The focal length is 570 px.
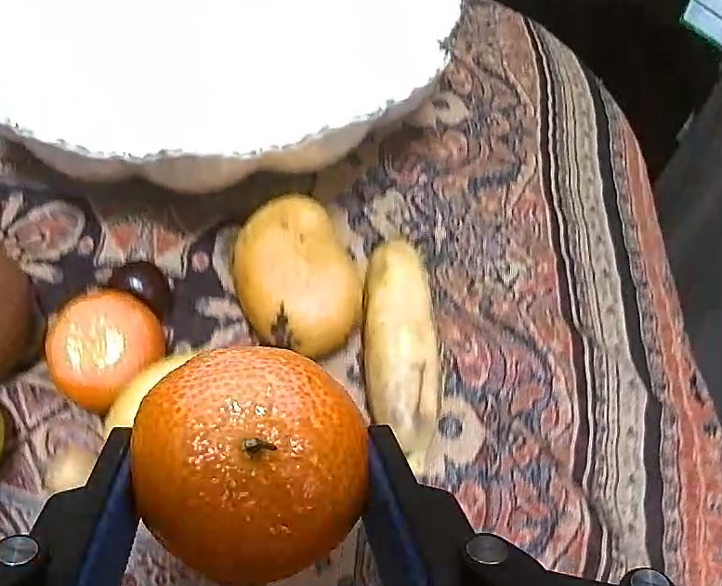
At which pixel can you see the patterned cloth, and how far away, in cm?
(546, 244), 28.4 cm

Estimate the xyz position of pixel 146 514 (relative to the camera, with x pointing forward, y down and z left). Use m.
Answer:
(0.094, 0.041, 0.038)

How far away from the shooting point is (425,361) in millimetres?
214

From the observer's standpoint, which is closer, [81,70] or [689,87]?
[81,70]

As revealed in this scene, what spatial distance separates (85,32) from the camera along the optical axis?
31.0 centimetres

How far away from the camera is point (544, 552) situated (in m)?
0.20

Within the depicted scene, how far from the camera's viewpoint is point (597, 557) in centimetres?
19.3

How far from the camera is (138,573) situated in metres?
0.17

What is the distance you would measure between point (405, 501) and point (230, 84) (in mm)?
285

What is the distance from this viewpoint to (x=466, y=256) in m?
0.27

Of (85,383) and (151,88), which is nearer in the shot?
(85,383)

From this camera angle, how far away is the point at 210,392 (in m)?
0.10

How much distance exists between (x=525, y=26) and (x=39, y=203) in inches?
14.27

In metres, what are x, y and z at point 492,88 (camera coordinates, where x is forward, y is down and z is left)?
(0.345, -0.129, -0.088)

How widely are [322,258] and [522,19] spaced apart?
307mm

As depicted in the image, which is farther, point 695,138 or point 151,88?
point 695,138

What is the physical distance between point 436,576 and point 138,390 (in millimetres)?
125

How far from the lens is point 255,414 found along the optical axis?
0.09 m
